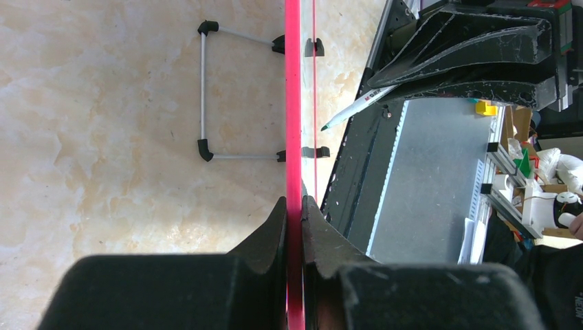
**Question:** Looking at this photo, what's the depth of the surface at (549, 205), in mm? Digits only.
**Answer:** 909

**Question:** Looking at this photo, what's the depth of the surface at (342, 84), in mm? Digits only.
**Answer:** 475

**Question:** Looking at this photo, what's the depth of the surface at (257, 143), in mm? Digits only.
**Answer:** 373

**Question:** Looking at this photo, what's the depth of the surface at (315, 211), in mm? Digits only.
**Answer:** 119

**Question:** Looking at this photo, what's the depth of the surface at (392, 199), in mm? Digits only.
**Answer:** 545

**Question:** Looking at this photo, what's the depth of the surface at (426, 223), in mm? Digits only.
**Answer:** 615

